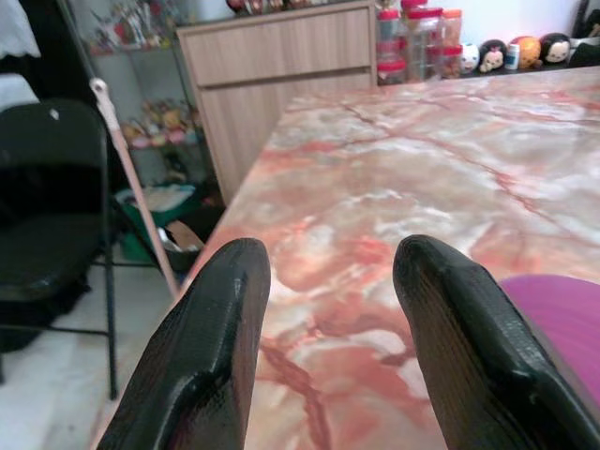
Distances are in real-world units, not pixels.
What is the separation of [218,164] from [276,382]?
1232 millimetres

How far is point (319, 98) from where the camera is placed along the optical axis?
2.856 ft

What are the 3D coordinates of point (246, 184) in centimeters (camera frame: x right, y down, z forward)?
(-7.2, -5.4, 50.5)

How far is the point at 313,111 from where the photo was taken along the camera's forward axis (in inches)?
31.25

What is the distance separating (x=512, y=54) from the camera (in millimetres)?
1466

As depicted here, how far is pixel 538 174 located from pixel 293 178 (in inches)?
11.33

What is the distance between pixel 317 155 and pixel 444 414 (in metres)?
0.510

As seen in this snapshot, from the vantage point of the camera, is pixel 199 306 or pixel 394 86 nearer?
pixel 199 306

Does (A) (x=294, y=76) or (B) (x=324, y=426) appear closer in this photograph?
(B) (x=324, y=426)

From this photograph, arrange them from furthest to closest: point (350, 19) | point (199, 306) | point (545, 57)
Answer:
point (545, 57), point (350, 19), point (199, 306)

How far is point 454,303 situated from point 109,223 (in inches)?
46.06

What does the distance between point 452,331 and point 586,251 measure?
31.8cm

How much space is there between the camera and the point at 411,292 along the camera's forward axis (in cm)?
9.4

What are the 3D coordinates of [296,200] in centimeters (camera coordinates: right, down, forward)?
(-0.5, -3.0, 45.0)

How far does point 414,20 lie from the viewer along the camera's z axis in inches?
51.55

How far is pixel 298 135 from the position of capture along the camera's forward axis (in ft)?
2.159

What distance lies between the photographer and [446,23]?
1.360 m

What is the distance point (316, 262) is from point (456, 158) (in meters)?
0.269

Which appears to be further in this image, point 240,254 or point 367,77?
point 367,77

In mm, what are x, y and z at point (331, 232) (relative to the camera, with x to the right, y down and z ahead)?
(30, 7, 380)

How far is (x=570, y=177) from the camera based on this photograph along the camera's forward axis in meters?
0.416

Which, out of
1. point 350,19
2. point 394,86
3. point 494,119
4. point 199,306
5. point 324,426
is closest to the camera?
point 199,306

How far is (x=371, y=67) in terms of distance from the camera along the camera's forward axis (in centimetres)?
112.9
